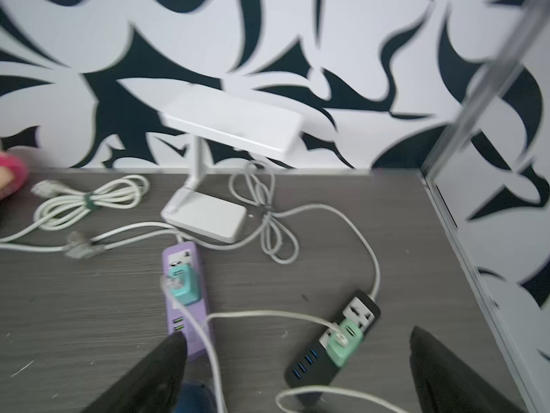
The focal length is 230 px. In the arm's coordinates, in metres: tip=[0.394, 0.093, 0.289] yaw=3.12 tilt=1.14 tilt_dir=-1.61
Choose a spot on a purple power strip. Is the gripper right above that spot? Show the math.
Purple power strip: at (183, 253)
Spot straight below the gripper: (296, 384)
Gap right in the image ~ -0.188 m
Gap up in the image ~ 0.162 m
Image right, in the arm's axes = (cos(yaw), sin(yaw)) = (cos(3.12), sin(3.12)) = (-1.000, 0.022)
Image up, in the arm's axes = (-sin(yaw), cos(yaw)) = (-0.022, -1.000)
Move = gap right * image right + gap up * image up = -0.188 * (-1.000, 0.022) + 0.162 * (-0.022, -1.000) = (0.184, -0.166) m
New position = tip + move = (0.394, 0.093) + (0.184, -0.166) = (0.578, -0.073) m
Distance to move = sqrt(0.184**2 + (-0.166)**2) = 0.248 m
Lined up (within 0.02 m)? 0.248 >= 0.02, so no
